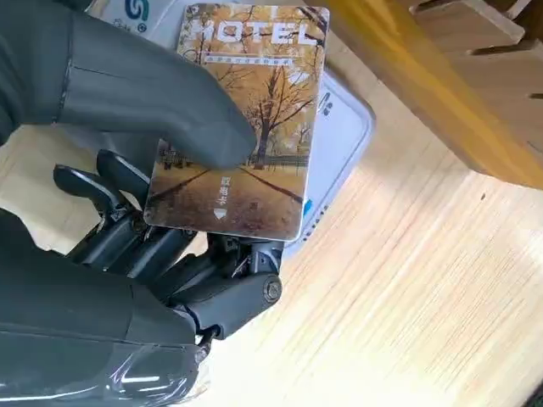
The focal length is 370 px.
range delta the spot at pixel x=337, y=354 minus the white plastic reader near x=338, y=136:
2.0 inches
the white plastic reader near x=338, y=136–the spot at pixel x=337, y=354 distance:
5.5 inches
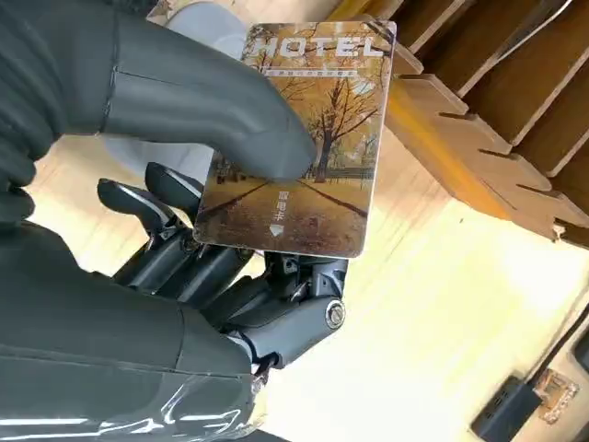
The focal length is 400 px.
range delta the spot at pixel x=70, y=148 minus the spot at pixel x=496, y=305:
-5.7 inches
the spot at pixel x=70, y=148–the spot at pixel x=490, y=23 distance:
8.2 inches
